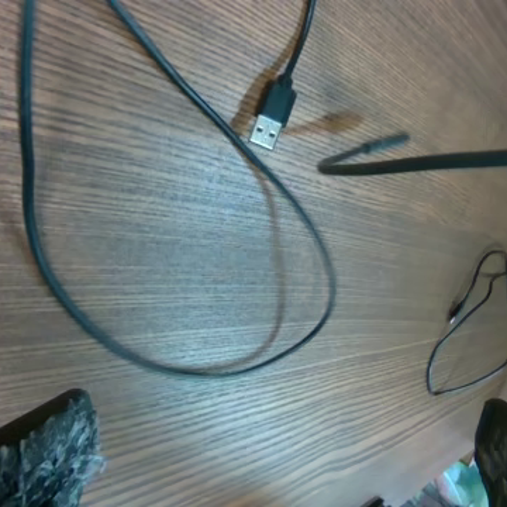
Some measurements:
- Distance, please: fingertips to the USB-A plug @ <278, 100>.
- 153 millimeters.
